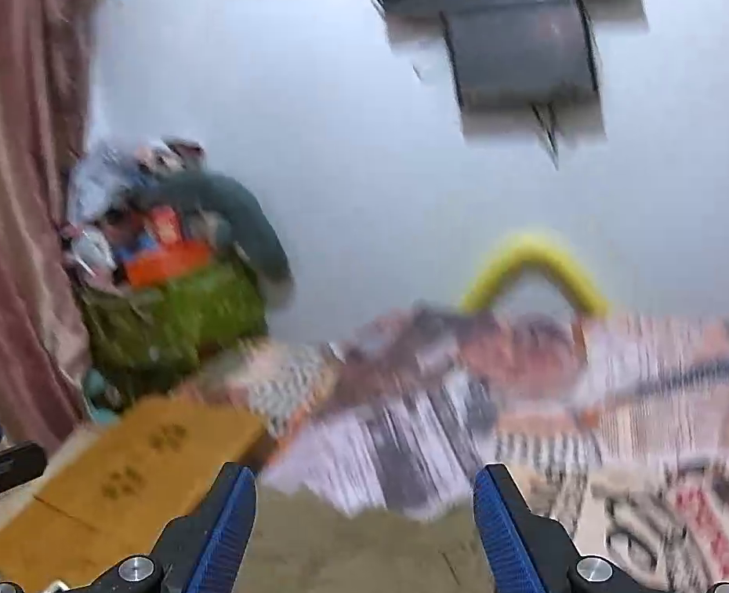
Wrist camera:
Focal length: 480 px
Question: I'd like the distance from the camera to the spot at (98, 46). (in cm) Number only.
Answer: 174.4

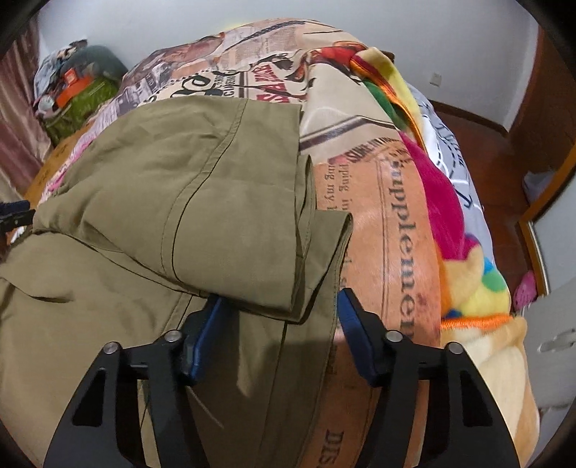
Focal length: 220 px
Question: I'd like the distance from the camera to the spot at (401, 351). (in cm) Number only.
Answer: 6.4

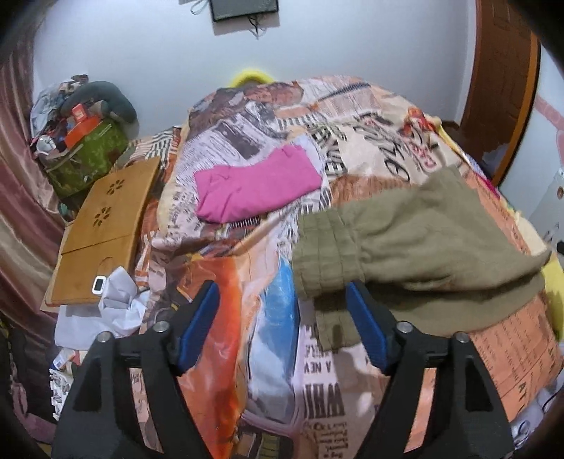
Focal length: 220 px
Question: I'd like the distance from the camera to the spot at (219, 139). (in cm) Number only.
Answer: 54.0

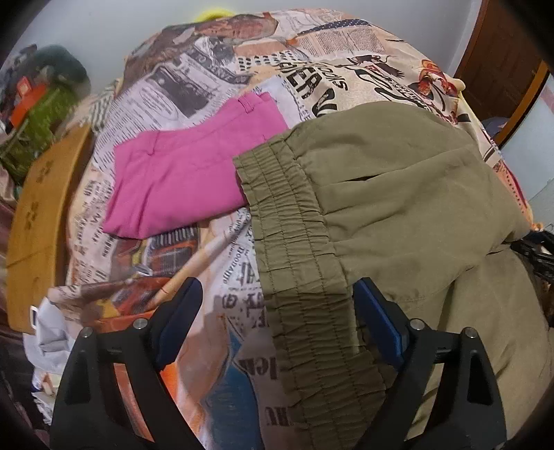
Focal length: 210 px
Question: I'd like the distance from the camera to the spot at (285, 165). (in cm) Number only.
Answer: 16.2

